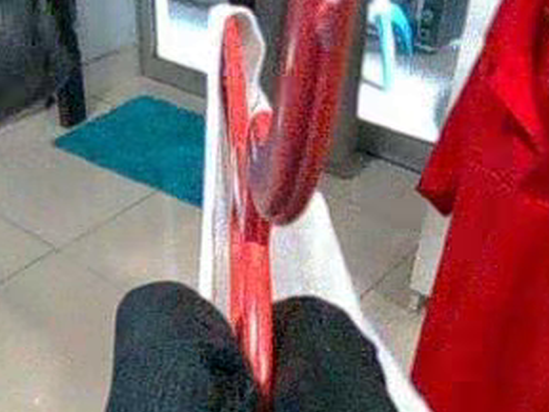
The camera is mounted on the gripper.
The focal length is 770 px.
* **point [342, 372] distance from lens:** 7.6cm
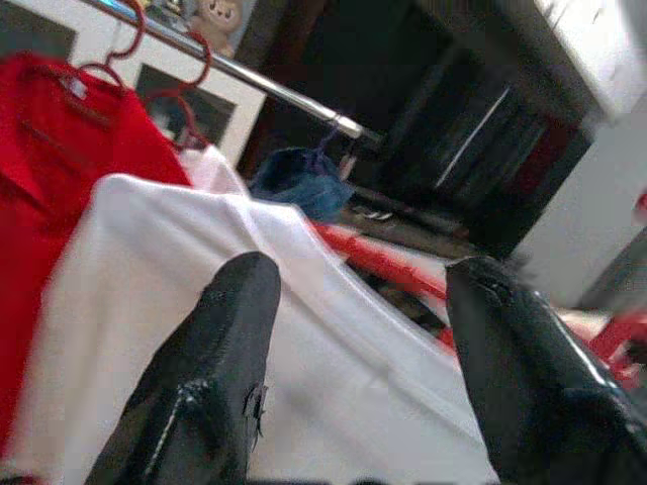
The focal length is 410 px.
* **point [23, 133] distance from lens:** 45.6cm
